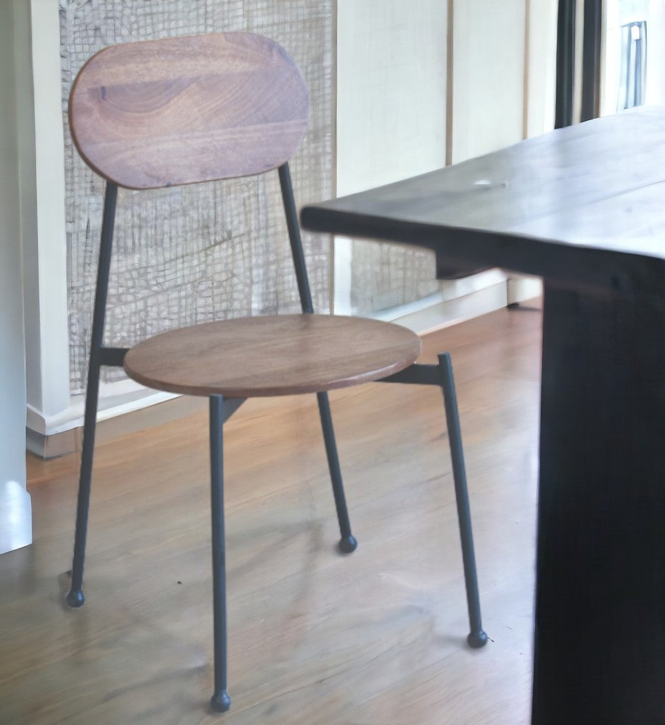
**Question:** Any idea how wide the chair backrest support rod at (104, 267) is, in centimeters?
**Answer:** 1.7 cm

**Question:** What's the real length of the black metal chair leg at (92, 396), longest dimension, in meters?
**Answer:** 0.615 m

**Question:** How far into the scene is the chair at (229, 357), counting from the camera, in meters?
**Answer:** 2.242 m

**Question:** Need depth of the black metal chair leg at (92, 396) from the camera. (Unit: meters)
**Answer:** 2.384 m

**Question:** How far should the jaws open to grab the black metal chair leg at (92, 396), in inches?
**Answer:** 0.7 in

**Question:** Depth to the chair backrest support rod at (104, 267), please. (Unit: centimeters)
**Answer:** 235.1 cm

